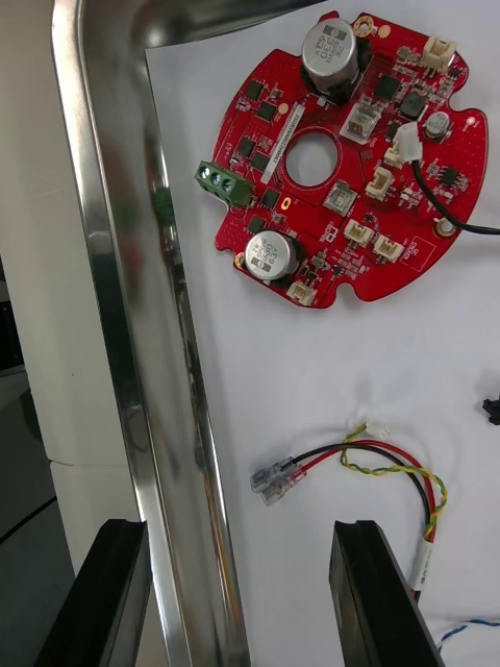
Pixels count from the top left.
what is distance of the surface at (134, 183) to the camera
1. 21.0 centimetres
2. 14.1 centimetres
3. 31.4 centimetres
2
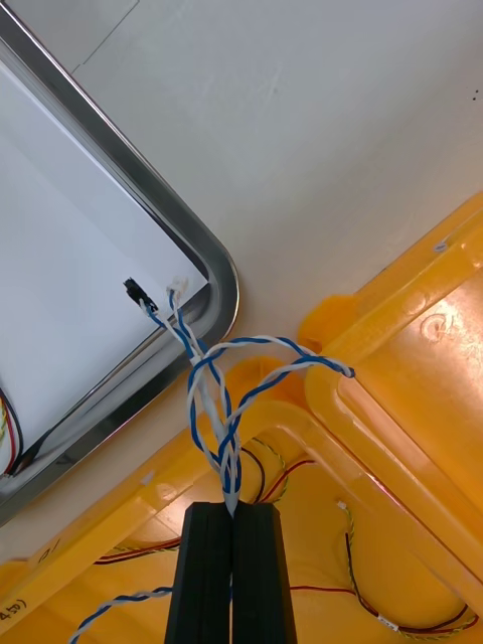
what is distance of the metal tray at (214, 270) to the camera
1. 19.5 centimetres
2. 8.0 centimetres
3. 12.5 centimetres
1
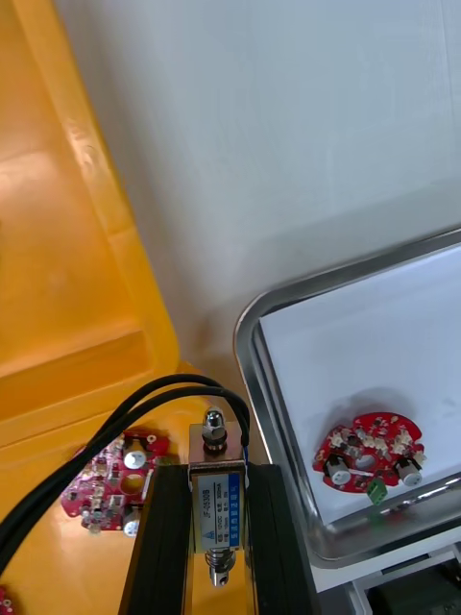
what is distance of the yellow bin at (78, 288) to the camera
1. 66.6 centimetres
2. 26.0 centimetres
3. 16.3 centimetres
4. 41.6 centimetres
2
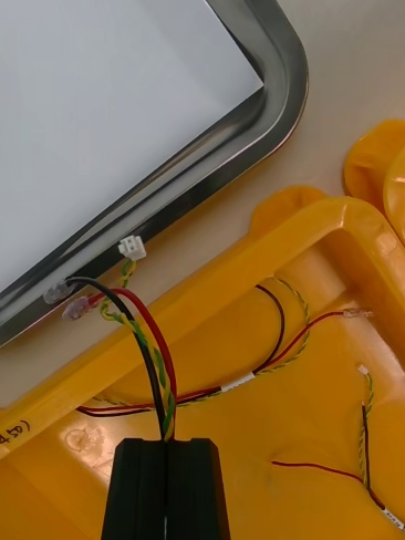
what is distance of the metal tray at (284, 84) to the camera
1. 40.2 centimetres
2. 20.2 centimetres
2
